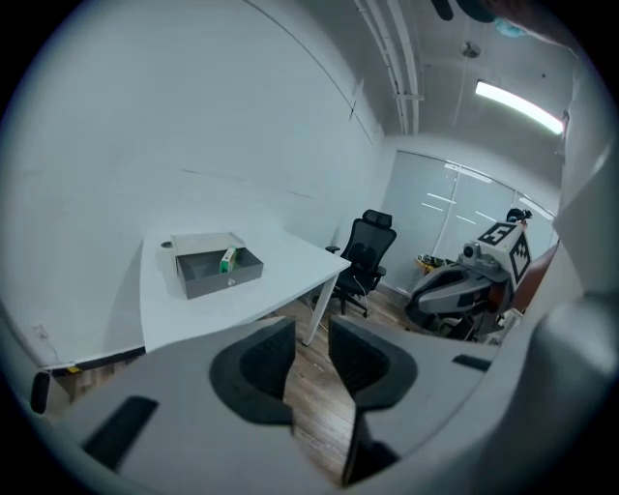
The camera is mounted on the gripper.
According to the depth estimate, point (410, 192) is 6.6 feet from the camera.
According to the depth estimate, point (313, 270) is 2.0 feet from the camera.
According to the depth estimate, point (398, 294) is 7.3 feet from the camera.
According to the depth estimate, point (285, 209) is 3.4 feet from the camera.
